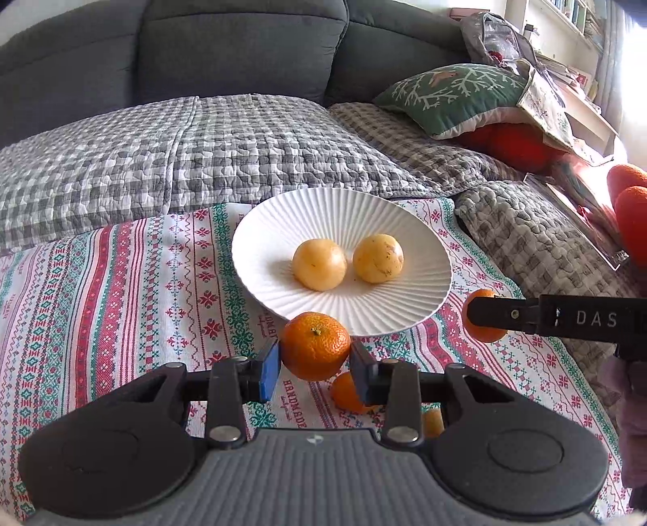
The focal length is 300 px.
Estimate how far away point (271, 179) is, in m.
0.372
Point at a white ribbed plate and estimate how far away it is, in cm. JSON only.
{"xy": [283, 227], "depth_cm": 31.7}
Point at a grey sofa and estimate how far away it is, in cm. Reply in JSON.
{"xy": [243, 45], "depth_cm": 60.3}
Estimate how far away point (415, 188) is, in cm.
40.2
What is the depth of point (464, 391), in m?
0.074
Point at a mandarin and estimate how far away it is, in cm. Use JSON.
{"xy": [316, 346], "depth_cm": 13.7}
